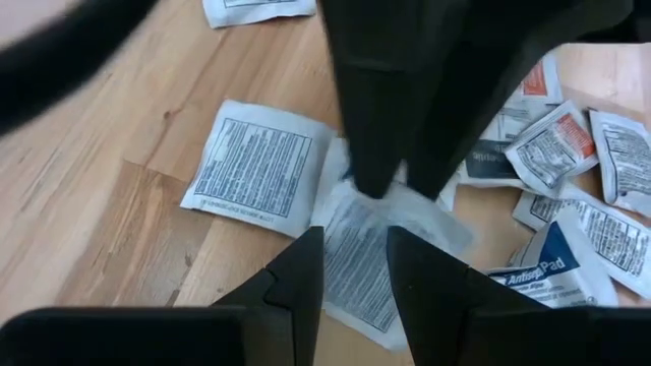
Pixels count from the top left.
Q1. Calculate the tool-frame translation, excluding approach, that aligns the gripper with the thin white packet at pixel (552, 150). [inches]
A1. 3.5 to the right and 0.8 up

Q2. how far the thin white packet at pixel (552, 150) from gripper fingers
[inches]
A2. 4.0

